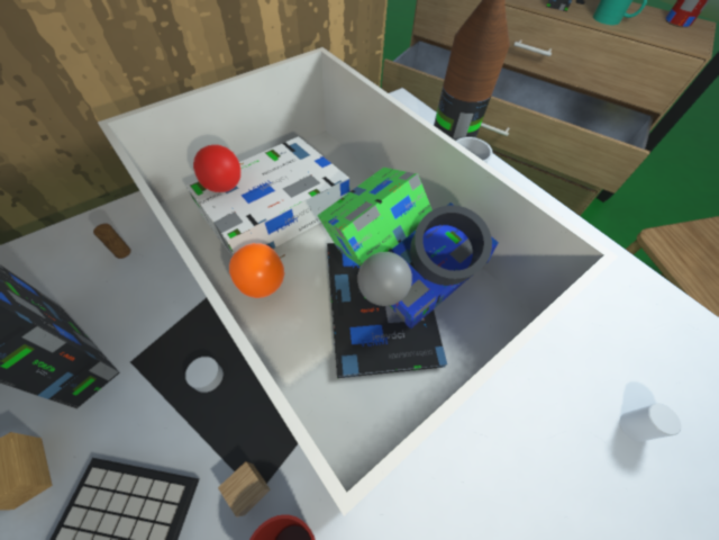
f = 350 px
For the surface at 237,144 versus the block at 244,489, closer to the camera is the block at 244,489.
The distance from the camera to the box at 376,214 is 17.0in.
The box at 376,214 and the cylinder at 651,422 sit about 16.3in from each other.
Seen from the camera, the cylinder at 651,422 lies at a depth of 16.5in.
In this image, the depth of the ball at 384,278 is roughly 15.7in.
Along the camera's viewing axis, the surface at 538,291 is 20.5in out.
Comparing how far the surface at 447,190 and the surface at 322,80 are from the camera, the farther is the surface at 322,80.
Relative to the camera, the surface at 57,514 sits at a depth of 15.5in.
